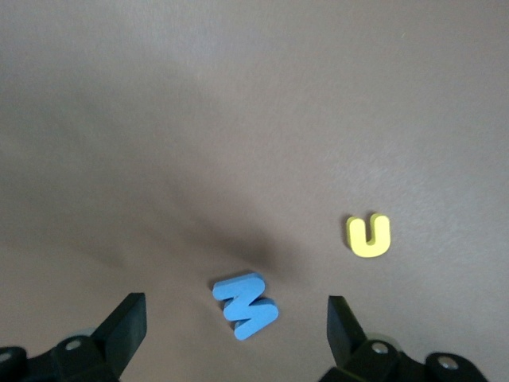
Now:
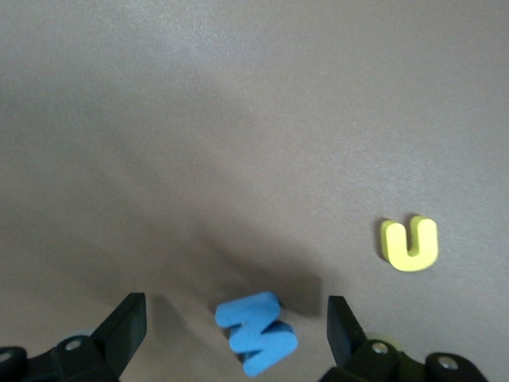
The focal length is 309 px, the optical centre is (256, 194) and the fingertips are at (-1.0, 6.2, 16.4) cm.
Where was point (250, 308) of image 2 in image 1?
[241, 285]
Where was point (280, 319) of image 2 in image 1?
[265, 295]
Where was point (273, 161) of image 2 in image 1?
[254, 161]
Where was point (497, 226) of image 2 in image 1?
[439, 222]
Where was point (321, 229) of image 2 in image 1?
[299, 222]
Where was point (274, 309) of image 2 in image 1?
[260, 287]
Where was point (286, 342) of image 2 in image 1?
[269, 313]
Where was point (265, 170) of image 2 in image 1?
[248, 169]
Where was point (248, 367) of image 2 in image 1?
[238, 332]
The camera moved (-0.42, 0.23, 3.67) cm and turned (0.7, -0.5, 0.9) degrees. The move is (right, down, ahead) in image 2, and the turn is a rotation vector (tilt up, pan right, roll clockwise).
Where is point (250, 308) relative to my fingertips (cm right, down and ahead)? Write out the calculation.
Same point in image 1: (241, 285)
Lens distortion: small
Corrected for the turn = (241, 285) rotated by (-0.7, 0.5, -0.9) degrees = (245, 289)
Parallax in y = 289 - 308 = -19 px
Pixels from centre = 289 - 194 = 95 px
Depth = (focal length · move down - pixels from centre · move ahead) / parallax = (309 · 0.23 - 95 · 3.67) / (-19) = (71.07 - 348.65) / (-19) = -277.58 / (-19) = 14.6 cm
Right of the camera = (x - centre x) · depth / focal length = (250 - 256) · 14.6 / 309 = -0.3 cm
Down from the camera = (y - centre y) · depth / focal length = (308 - 194) · 14.6 / 309 = 5.4 cm
Offset = (right, down, depth) - fingertips = (-0.3, 5.4, 14.6) - (-1.0, 6.2, 16.4) = (0.7, -0.8, -1.8) cm
Would the fingertips close on that exact spot? yes
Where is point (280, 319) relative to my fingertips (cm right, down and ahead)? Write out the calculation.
Same point in image 1: (265, 295)
Lens distortion: small
Corrected for the turn = (265, 295) rotated by (-0.7, 0.5, -0.9) degrees = (269, 299)
Parallax in y = 299 - 319 = -20 px
Pixels from centre = 299 - 194 = 105 px
Depth = (focal length · move down - pixels from centre · move ahead) / parallax = (309 · 0.23 - 105 · 3.67) / (-20) = (71.07 - 385.35) / (-20) = -314.28 / (-20) = 15.7 cm
Right of the camera = (x - centre x) · depth / focal length = (280 - 256) · 15.7 / 309 = 1.2 cm
Down from the camera = (y - centre y) · depth / focal length = (319 - 194) · 15.7 / 309 = 6.4 cm
Offset = (right, down, depth) - fingertips = (1.2, 6.4, 15.7) - (-1.0, 6.2, 16.4) = (2.2, 0.2, -0.7) cm
Would the fingertips close on that exact spot? maybe
